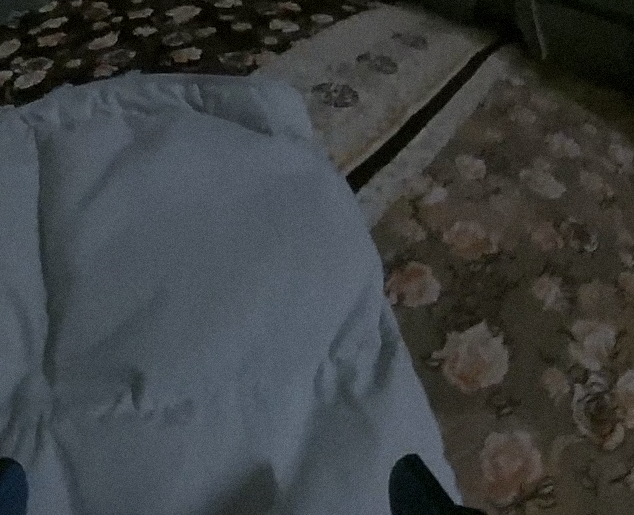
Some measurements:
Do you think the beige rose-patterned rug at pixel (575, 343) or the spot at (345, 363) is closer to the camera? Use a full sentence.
Of the beige rose-patterned rug at pixel (575, 343) and the spot at (345, 363), the one in front from the camera's view is the spot at (345, 363).
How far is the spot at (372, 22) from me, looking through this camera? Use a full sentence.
The spot at (372, 22) appears at a camera distance of 61.0 cm.
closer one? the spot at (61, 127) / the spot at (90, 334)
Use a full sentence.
From the camera's viewpoint, the closer of the spot at (61, 127) and the spot at (90, 334) is the spot at (90, 334).
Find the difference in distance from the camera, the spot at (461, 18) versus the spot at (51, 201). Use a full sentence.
From the viewpoint, the spot at (461, 18) is farther than the spot at (51, 201) by approximately 52.1 cm.
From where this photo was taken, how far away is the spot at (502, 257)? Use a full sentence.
Along the camera's viewing axis, the spot at (502, 257) is 33.0 cm out.
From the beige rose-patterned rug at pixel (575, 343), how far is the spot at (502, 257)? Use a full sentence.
Measured in 3D, the distance from the beige rose-patterned rug at pixel (575, 343) to the spot at (502, 257) is 8.1 cm.
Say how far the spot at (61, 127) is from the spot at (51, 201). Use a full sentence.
The 3D distance between the spot at (61, 127) and the spot at (51, 201) comes to 4.5 cm.
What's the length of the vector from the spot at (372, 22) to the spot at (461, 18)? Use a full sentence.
The 3D distance between the spot at (372, 22) and the spot at (461, 18) comes to 18.4 cm.
